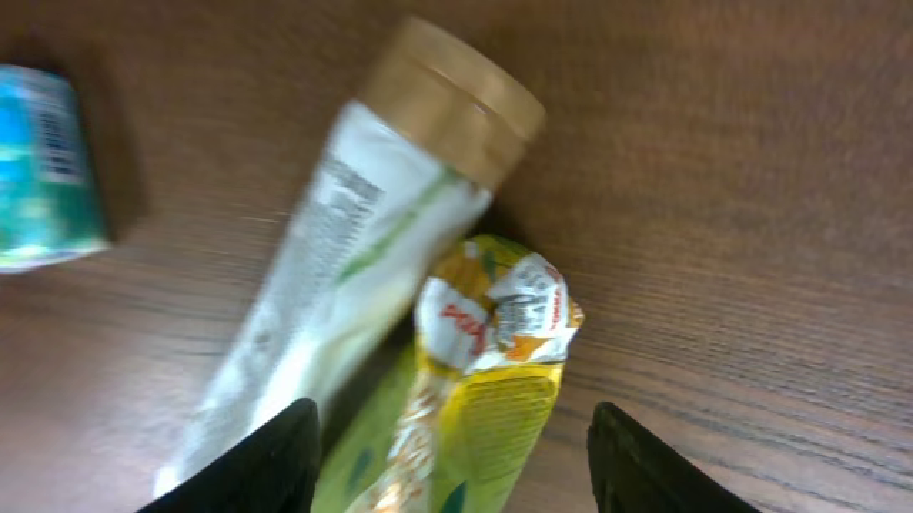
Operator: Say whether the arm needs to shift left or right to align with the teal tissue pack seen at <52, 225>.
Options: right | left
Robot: left
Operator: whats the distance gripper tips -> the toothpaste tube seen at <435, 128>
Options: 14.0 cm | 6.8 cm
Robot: 6.8 cm
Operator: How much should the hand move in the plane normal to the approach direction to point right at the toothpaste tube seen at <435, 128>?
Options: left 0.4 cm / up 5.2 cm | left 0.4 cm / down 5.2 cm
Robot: left 0.4 cm / up 5.2 cm
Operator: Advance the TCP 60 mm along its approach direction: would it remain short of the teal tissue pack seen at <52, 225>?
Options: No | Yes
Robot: Yes
